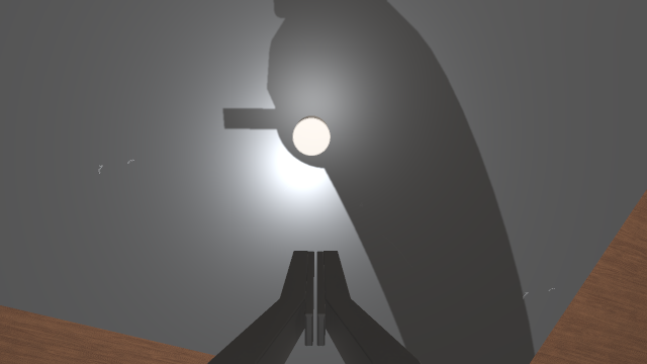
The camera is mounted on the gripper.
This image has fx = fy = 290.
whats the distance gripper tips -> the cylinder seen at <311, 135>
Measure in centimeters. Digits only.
9.9
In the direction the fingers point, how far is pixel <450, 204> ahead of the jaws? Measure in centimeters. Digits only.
11.8
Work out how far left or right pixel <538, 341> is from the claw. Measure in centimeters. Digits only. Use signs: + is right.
20.5
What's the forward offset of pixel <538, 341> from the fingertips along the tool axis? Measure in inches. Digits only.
4.6
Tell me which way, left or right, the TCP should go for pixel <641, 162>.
right
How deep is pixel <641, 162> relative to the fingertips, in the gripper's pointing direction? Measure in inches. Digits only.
4.7
